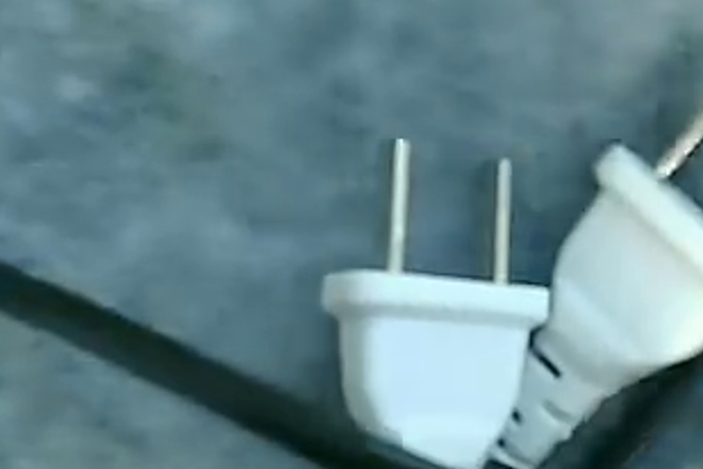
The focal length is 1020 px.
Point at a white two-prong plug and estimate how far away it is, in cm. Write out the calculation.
Location: (654, 283)
Opposite edges: (596, 198), (698, 354)
Size in the image = √((698 − 596)² + (354 − 198)²) = 186 px
Actual size ≈ 2.2 cm
Distance = focal length × actual size ÷ size in the image = 1020 × 2.2 ÷ 186 = 12.1 cm
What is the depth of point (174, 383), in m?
0.123
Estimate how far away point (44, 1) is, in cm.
12.2
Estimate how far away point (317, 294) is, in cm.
12.8
